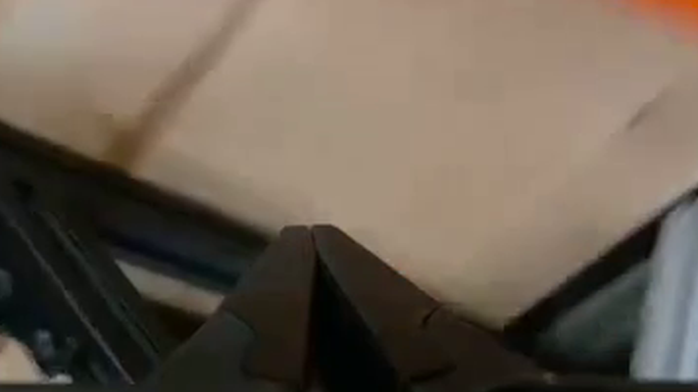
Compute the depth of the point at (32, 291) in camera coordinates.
It's 16.0cm away.
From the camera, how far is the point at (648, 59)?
21.3cm.
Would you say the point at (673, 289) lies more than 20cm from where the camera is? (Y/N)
Y
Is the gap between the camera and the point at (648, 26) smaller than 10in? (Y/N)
Y
